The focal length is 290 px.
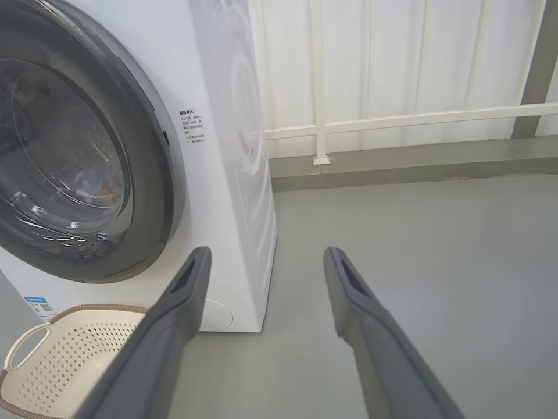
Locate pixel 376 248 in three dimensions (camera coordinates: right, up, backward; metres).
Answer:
(0.262, -0.105, -0.801)

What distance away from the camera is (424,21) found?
3.074ft

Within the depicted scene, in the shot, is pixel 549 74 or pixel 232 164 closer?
pixel 232 164

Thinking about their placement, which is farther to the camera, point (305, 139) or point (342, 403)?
point (305, 139)

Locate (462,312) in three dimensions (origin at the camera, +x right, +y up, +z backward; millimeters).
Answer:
(362, -204, -585)

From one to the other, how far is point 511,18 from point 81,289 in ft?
4.715

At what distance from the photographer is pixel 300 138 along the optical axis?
1164mm

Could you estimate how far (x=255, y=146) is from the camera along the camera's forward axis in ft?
1.896

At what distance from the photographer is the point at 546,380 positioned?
1.486 feet

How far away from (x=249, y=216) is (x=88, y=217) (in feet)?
1.018

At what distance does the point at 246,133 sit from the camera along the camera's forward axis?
510 mm

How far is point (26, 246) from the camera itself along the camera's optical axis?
47.2cm

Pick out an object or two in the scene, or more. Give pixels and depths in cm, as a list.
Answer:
- white railing (437,117): 106.6 cm

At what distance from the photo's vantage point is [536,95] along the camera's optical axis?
1.013m

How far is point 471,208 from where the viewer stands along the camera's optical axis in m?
0.904

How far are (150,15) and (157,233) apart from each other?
28.0cm

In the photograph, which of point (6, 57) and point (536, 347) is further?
point (536, 347)

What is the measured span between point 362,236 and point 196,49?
0.681 metres
